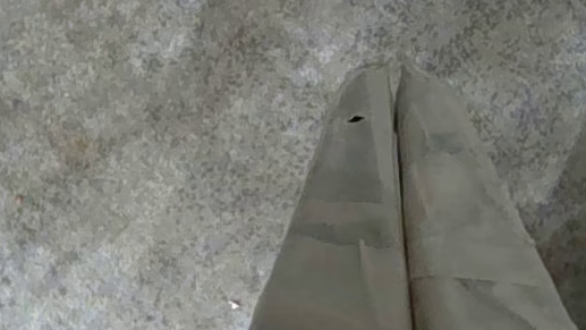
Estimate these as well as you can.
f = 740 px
Prompt: How far into the scene is the surface at 307,40, counting from the camera in centimetres? Tell me briefly.
Response: The estimated depth of the surface at 307,40 from the camera is 47.2 cm.

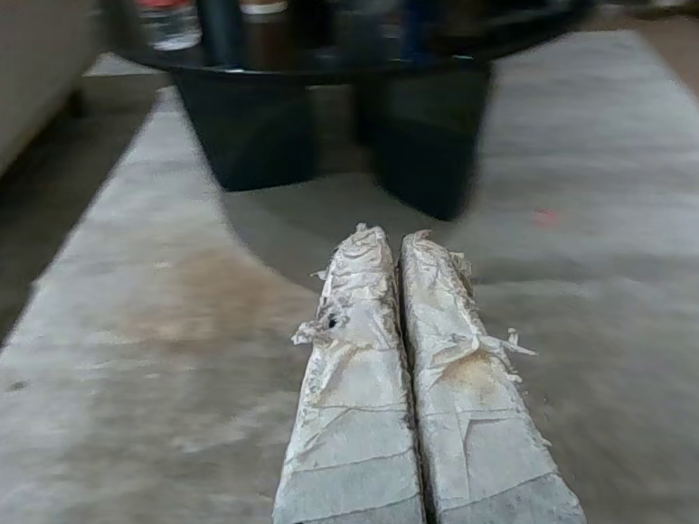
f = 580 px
Prompt: How far into the scene is the surface at 297,292, counting from the camera in centimetres? Tell me briefly.
Response: The estimated depth of the surface at 297,292 from the camera is 106.2 cm.

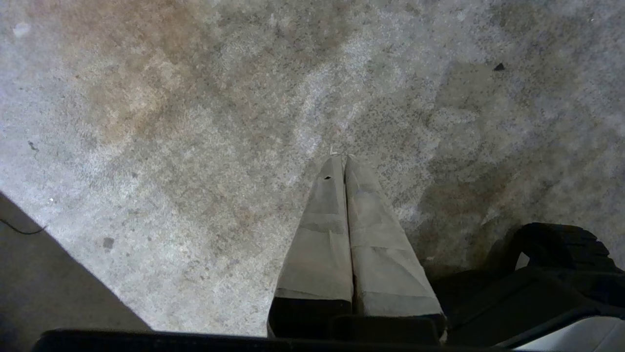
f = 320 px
Prompt: How far into the scene is the surface at 618,57, counting from the camera in centimetres? Tell me briefly.
Response: The estimated depth of the surface at 618,57 from the camera is 42.8 cm.

